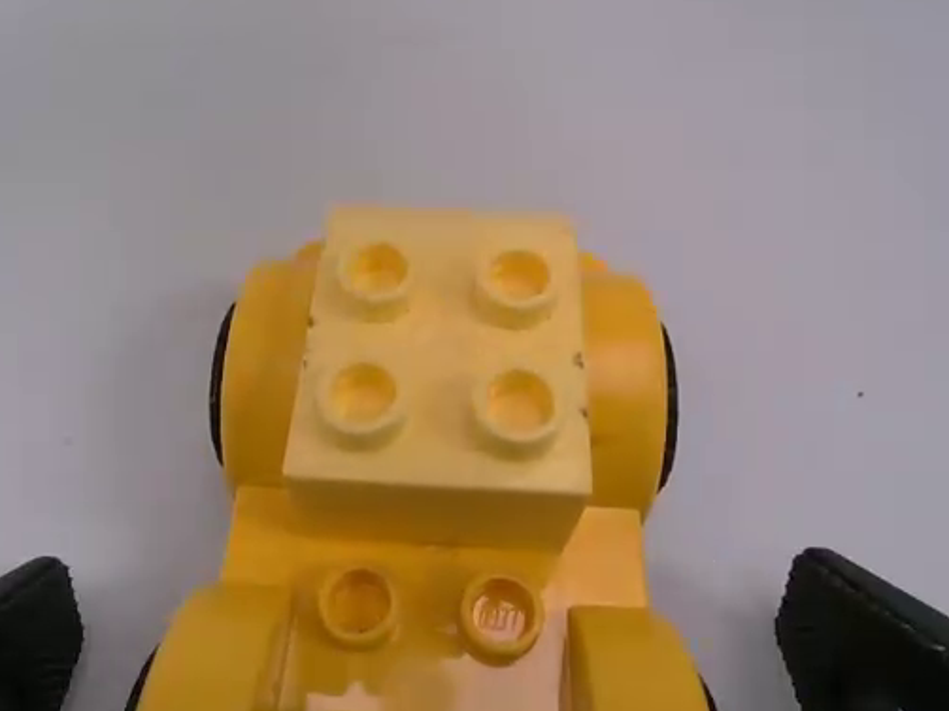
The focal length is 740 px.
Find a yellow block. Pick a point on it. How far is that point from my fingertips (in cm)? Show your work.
Where the fingertips would meet: at (431, 595), depth ~ 9.5 cm
Yellow block: at (438, 423), depth ~ 8.0 cm
Ahead = object depth - fingertip depth = 8.0 - 9.5 = -1.5 cm
Right of the fingertips ~ 0.1 cm
Down from the fingertips ~ -2.4 cm
Distance = sqrt(ahead**2 + right**2 + down**2) = sqrt((-1.5)**2 + 0.1**2 + (-2.4)**2) = 2.8 cm
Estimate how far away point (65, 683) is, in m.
0.092
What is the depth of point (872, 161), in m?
0.156
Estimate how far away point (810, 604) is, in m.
0.088
